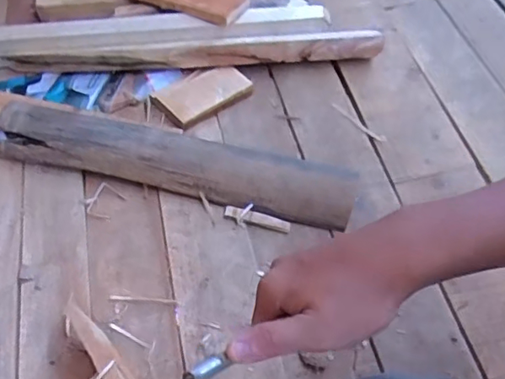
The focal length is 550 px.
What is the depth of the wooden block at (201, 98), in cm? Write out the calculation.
Edge pixels: (165, 114), (241, 73)
Actual size ≈ 11.5 cm
Apparent size = √((241 − 165)² + (114 − 73)²) = 86 px
Distance from the camera = focal length × actual size ÷ apparent size = 550 × 11.5 ÷ 86 = 73.5 cm
